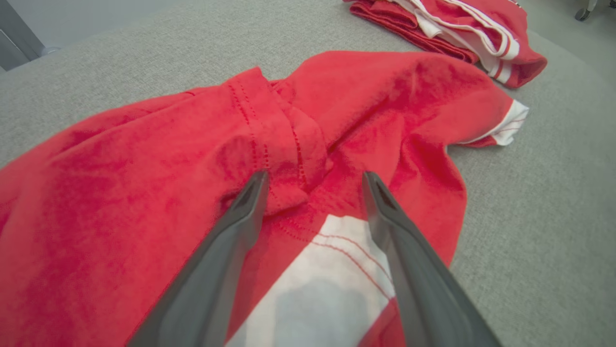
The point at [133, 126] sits nine centimetres from the camera.
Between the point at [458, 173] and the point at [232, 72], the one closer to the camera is the point at [458, 173].
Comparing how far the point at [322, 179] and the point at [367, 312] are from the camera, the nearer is the point at [367, 312].
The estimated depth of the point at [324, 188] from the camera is eleven centimetres.
